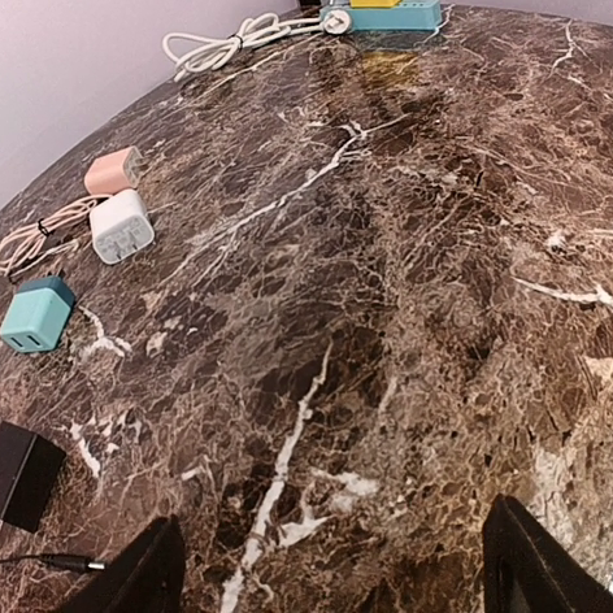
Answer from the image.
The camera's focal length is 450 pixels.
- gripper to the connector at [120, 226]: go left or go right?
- Left
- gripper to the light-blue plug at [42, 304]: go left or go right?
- Left
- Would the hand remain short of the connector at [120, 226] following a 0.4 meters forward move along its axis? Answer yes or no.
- No
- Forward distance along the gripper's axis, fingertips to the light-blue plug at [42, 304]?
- 16.2 centimeters
